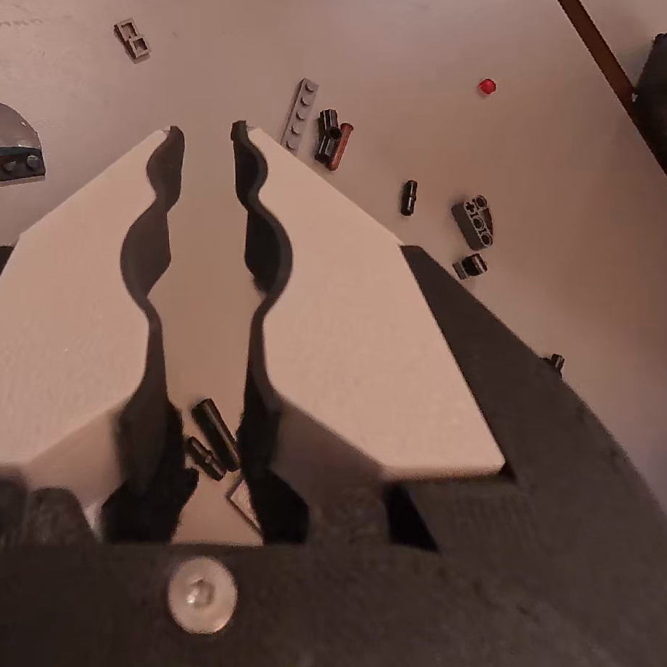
Determine whether the surface at column 135, row 279 is positioned at a distance of less than 0.2 m from the camera.
Yes
Which is nearer to the camera, would you say: the surface at column 625, row 227 or the surface at column 303, row 412?
The surface at column 303, row 412
For the surface at column 191, row 617 and the surface at column 493, row 100, whose distance to the camera is larger?
The surface at column 493, row 100
what is distance between the surface at column 128, row 144 and the surface at column 493, row 100
0.201 m
Pick the farther one: the surface at column 128, row 144 or the surface at column 544, row 87.
The surface at column 544, row 87
Estimate the true distance between the surface at column 625, row 227 and the surface at column 303, row 412.
0.323 m
